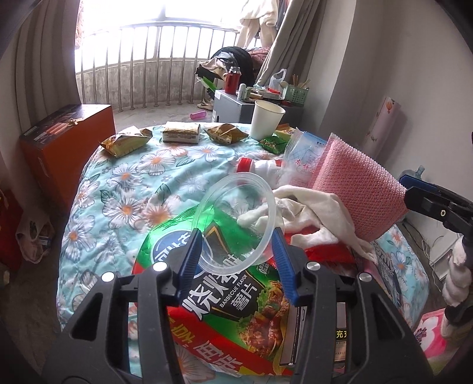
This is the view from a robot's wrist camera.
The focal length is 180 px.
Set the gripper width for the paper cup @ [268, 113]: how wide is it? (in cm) About 6 cm across.
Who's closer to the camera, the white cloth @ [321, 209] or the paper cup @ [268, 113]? That's the white cloth.
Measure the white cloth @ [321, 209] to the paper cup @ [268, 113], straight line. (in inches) About 11 in, straight-line.
